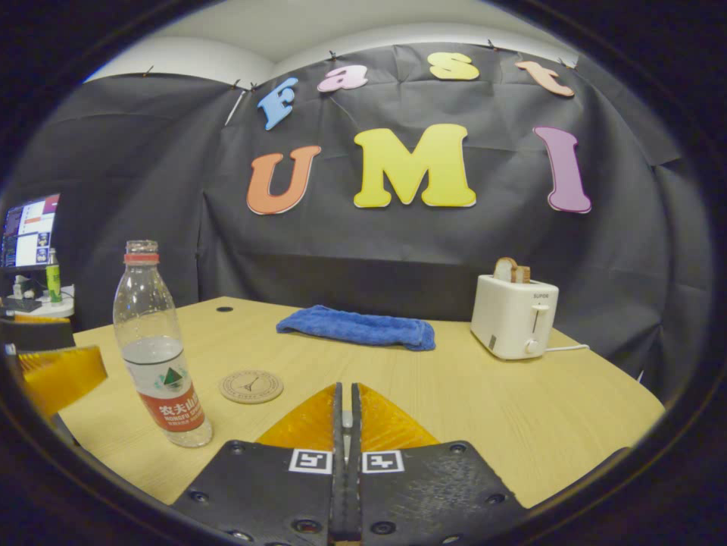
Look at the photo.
In this image, the depth of point column 219, row 384 is roughly 26.2 centimetres.
Measured from the camera, point column 372, row 210 is 67.9 centimetres away.
The real-world distance between point column 372, row 210 and point column 268, row 289 is approximately 46.8 centimetres.
From the look of it, point column 301, row 321 is 54.4 centimetres from the camera.
Subtracting the depth of point column 535, row 371 from that of point column 300, row 148 gives 45.1 centimetres.
The estimated depth of point column 268, row 289 from the camera is 79.9 centimetres.
